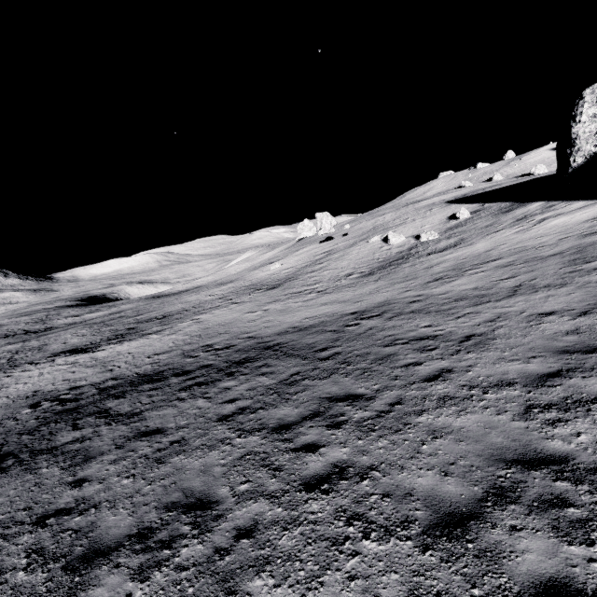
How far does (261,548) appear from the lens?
173 inches

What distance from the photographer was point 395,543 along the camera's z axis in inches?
156

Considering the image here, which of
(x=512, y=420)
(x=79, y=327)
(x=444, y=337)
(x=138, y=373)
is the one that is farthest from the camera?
(x=79, y=327)

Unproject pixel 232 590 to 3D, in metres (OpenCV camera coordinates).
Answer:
(-0.87, 3.84, 3.93)

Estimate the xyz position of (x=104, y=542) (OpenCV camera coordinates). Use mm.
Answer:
(-3409, 4297, 5258)

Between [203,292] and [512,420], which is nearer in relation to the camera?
[512,420]

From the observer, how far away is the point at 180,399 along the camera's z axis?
35.9 feet

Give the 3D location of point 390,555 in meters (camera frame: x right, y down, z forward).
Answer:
(1.18, 3.31, 3.84)

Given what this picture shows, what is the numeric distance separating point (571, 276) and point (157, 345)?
23.9 m

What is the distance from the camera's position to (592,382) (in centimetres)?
590

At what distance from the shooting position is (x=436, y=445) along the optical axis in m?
5.47

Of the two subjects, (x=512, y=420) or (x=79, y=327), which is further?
(x=79, y=327)

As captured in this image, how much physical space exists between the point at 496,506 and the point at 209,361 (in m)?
12.9

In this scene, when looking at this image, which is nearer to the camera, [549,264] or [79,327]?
[549,264]

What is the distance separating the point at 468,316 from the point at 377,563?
9217 millimetres

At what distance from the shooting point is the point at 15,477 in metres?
8.31

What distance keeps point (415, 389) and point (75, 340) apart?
4039 cm

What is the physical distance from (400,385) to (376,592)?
188 inches

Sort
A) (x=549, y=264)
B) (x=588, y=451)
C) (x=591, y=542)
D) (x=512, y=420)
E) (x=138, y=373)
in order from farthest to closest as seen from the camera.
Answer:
(x=138, y=373)
(x=549, y=264)
(x=512, y=420)
(x=588, y=451)
(x=591, y=542)

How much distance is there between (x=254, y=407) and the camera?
29.0ft

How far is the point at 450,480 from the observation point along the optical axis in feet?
15.4

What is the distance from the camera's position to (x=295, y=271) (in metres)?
39.5

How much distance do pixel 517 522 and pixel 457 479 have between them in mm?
894
